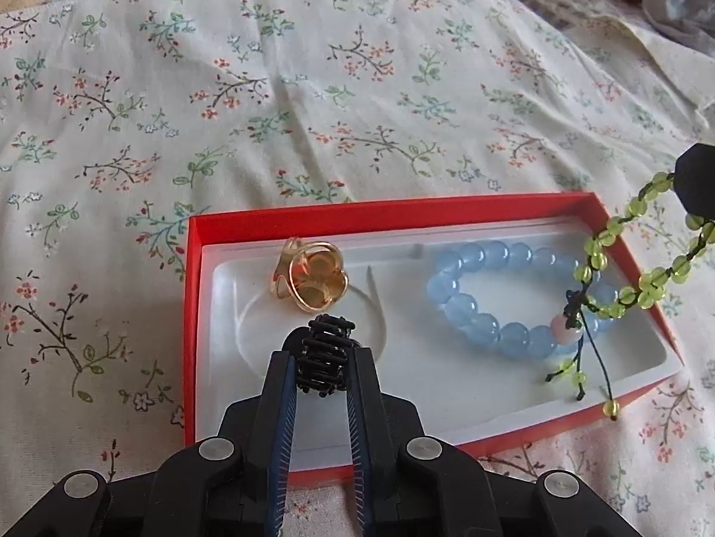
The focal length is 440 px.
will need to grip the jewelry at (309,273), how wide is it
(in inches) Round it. ~1 inch
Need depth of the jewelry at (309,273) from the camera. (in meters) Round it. ~0.16 meters
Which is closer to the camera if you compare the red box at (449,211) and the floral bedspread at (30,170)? the red box
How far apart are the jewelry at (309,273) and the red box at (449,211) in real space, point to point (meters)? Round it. ~0.06 meters
